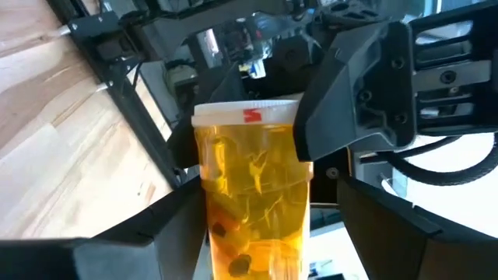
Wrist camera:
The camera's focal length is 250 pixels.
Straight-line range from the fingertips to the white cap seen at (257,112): 4.0 centimeters.
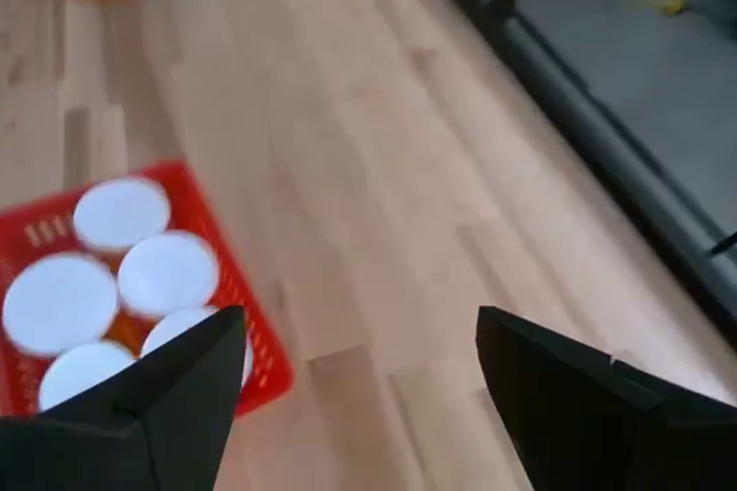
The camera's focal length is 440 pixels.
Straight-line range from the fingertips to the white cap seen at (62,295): 15.2 centimeters.
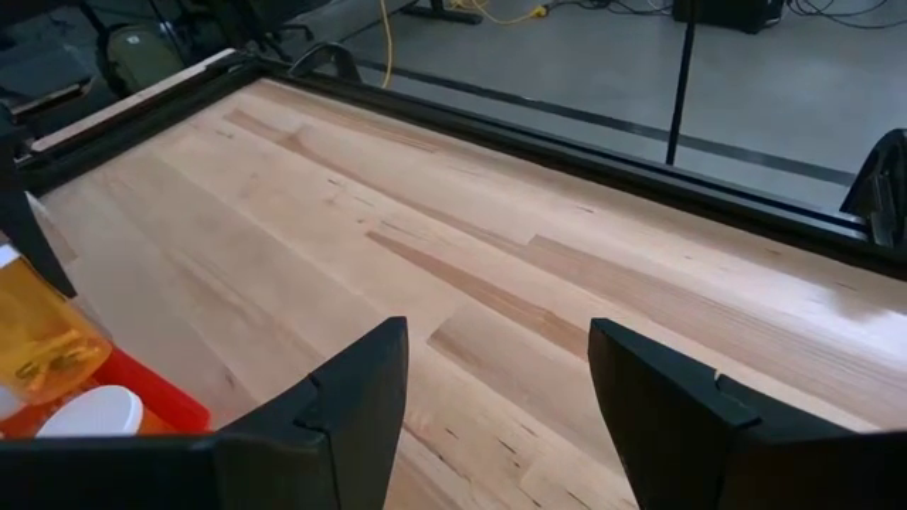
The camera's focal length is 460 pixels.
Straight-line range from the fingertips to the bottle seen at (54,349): 23.0 centimeters.
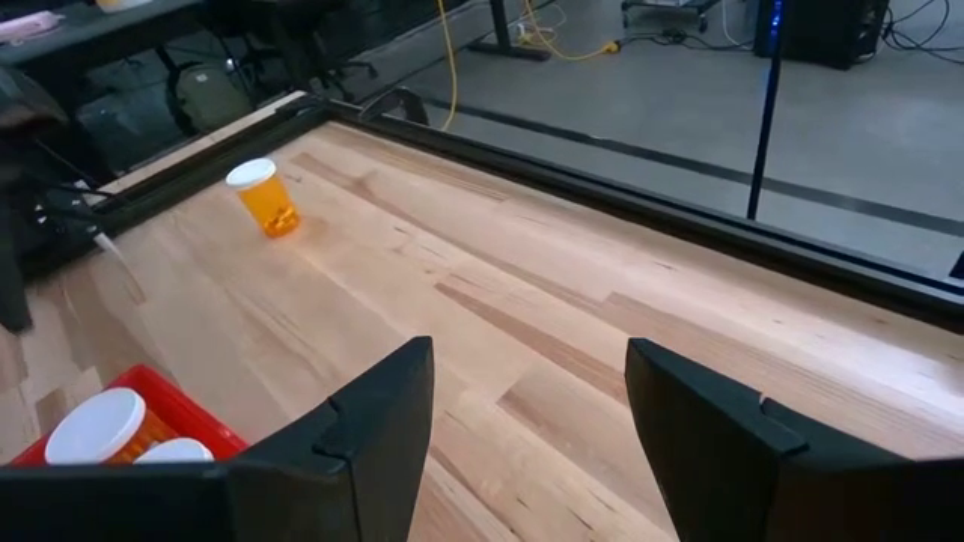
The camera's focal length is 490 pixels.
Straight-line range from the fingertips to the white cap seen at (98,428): 25.9 centimeters.
